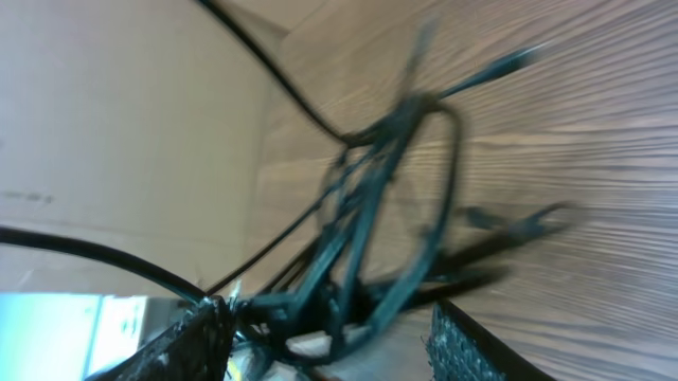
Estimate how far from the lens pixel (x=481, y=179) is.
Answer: I'd estimate 0.371 meters.
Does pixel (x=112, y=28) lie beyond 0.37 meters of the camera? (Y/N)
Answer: Y
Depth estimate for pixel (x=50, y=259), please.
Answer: It's roughly 0.736 meters from the lens.
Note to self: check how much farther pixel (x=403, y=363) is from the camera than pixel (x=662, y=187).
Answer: The gap is 0.169 meters.
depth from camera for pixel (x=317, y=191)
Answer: It's 0.665 meters away.
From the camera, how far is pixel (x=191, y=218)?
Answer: It's 0.874 meters away.
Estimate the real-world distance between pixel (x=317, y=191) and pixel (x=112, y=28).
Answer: That's roughly 0.623 meters.
